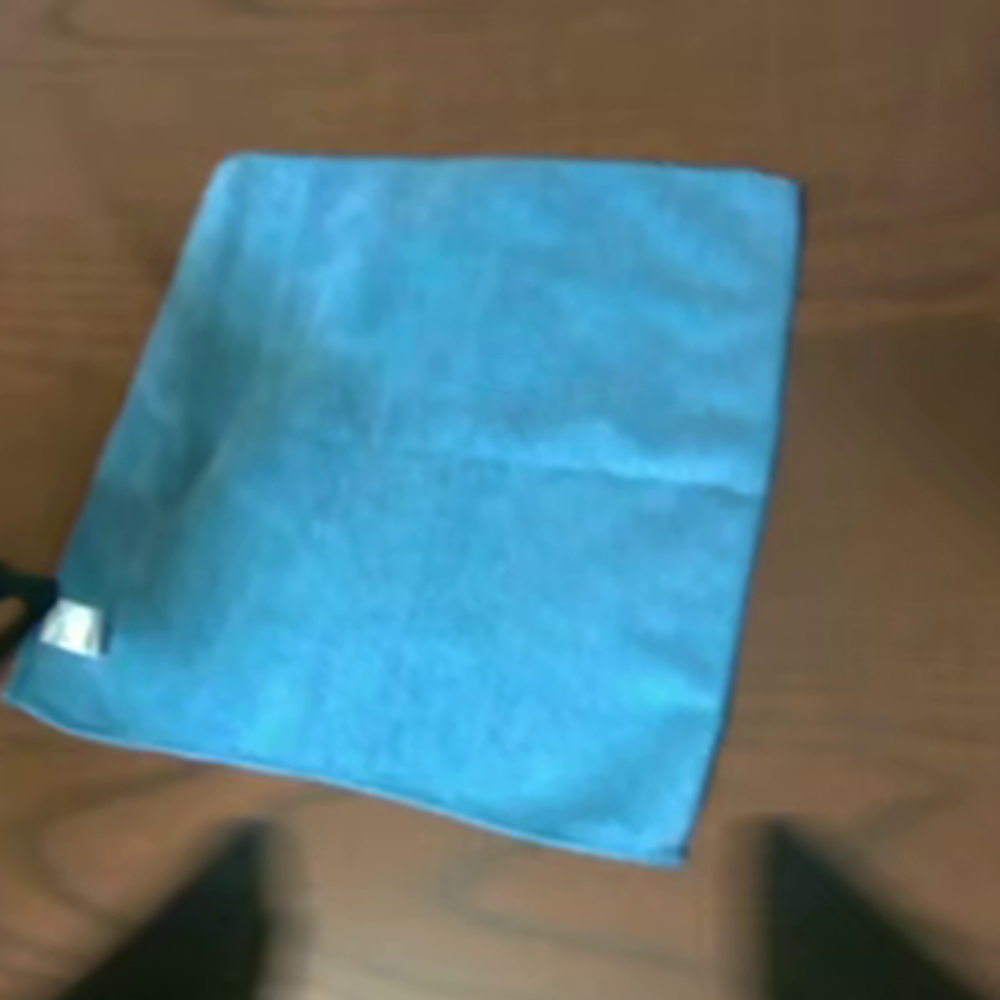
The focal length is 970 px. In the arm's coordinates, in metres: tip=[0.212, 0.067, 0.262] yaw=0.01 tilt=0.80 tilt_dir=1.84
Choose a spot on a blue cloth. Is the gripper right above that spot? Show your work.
Blue cloth: at (413, 550)
Going straight down, the gripper lands at: (698, 878)
Gap right in the picture ≈ -0.110 m
Gap up in the picture ≈ 0.130 m
Picture right, in the arm's axes = (cos(yaw), sin(yaw)) = (cos(0.01), sin(0.01)) = (1.000, 0.010)
Picture up, in the arm's axes = (-sin(yaw), cos(yaw)) = (-0.010, 1.000)
Move = gap right × picture right + gap up × picture up = -0.110 × (1.000, 0.010) + 0.130 × (-0.010, 1.000) = (-0.111, 0.129) m
Goal = tip + move = (0.212, 0.067) + (-0.111, 0.129) = (0.101, 0.196) m
Length of the move = √((-0.111)² + 0.129²) = 0.170 m
Lined up (within 0.02 m)? 0.170 ≥ 0.02, so no
